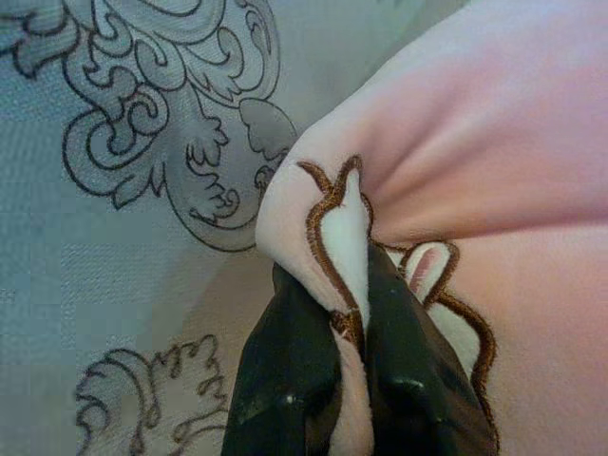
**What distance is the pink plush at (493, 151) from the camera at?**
roughly 9.5 cm

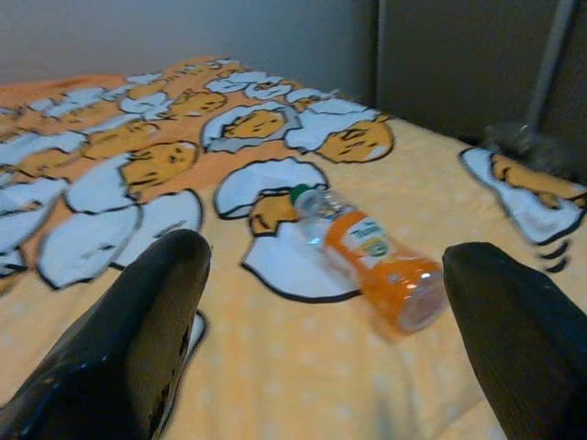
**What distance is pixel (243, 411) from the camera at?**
roughly 22.8 cm

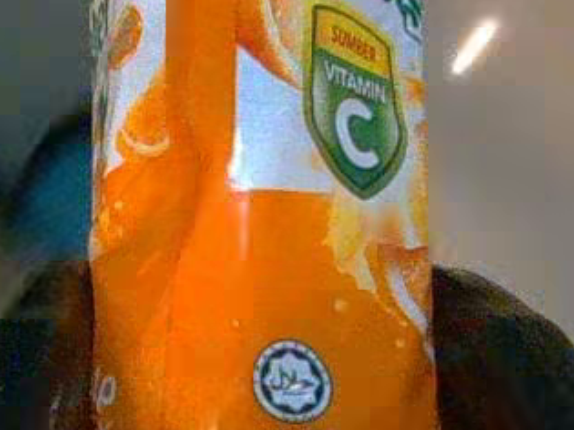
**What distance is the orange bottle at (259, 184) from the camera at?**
roughly 8.1 cm

